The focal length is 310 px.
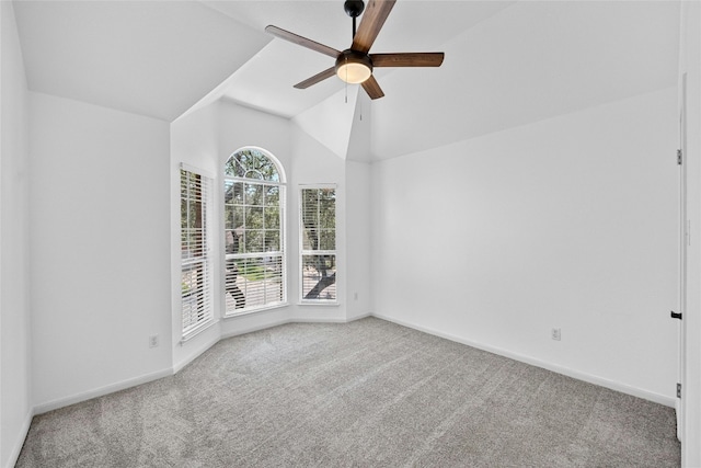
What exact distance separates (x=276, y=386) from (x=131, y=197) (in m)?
2.15

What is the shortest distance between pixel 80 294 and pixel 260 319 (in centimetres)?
221

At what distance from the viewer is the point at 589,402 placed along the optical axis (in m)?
2.48

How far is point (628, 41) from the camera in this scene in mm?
2238

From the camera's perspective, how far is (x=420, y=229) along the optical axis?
4.35 metres

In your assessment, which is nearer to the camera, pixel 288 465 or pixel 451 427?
pixel 288 465

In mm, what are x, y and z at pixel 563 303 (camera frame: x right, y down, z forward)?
(2064, 669, 2994)

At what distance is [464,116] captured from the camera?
347 cm

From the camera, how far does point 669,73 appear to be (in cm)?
233

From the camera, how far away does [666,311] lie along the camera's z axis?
8.04ft

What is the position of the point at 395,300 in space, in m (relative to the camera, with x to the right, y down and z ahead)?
(0.69, 1.02, 4.70)

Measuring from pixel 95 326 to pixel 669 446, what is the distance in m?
4.29

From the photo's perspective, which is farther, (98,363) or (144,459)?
(98,363)

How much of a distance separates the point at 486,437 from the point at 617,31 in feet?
9.83

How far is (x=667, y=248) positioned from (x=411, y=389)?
235 centimetres

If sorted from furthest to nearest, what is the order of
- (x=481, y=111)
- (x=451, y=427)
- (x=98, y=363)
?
(x=481, y=111) > (x=98, y=363) > (x=451, y=427)

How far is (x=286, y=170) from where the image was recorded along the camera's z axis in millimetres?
4719

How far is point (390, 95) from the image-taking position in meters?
3.73

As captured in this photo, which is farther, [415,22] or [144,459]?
[415,22]

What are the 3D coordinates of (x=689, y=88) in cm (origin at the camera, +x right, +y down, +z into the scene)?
(136, -59, 124)

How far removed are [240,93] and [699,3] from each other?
12.8ft

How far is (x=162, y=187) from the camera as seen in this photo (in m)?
2.97

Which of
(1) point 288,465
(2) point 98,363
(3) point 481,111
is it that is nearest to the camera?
(1) point 288,465
